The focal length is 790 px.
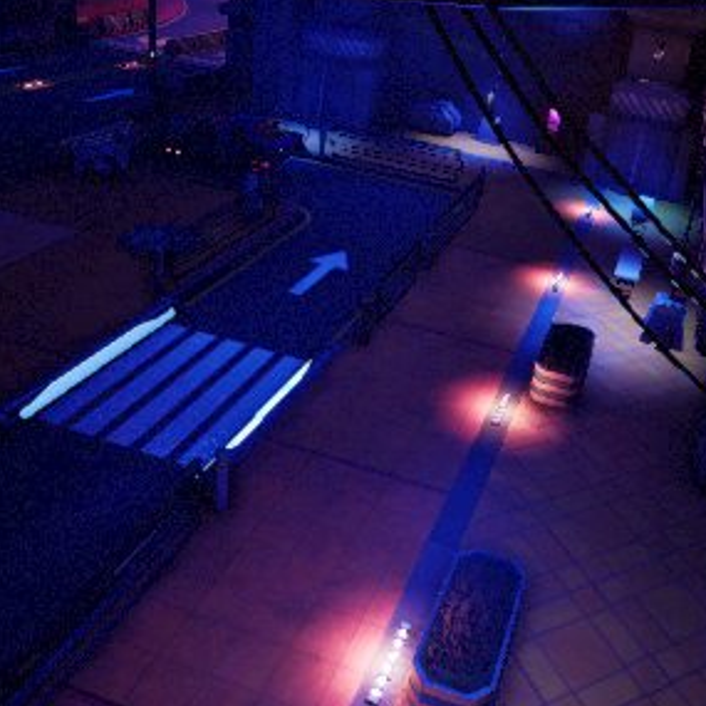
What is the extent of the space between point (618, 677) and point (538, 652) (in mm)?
1075

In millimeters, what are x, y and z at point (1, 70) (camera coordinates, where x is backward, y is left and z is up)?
(-35969, 15123, 12599)

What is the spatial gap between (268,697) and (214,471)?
3387 millimetres

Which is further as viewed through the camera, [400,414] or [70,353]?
[70,353]

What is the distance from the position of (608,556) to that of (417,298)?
8.70 m

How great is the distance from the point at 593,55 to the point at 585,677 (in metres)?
25.7

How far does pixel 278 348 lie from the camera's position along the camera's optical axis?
58.9 feet

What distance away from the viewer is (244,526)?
13.2 meters

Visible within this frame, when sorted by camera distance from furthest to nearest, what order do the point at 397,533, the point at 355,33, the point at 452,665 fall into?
the point at 355,33 → the point at 397,533 → the point at 452,665

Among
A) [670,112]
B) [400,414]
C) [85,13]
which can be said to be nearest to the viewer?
[400,414]

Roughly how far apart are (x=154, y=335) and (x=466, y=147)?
1794cm

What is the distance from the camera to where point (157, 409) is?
52.2 feet

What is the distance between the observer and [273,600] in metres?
12.1

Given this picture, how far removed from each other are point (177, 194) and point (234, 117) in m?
3.81

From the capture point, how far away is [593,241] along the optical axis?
78.3 feet

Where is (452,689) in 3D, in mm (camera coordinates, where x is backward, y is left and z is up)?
(-9949, -1239, -3722)

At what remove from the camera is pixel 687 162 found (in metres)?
26.7

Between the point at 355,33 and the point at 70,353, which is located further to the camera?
the point at 355,33

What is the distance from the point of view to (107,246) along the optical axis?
21208mm

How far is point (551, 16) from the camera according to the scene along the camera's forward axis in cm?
2974

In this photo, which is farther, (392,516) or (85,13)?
(85,13)

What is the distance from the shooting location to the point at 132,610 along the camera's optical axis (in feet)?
39.1

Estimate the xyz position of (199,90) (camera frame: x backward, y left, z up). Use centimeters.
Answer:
(-3468, 660, 1161)
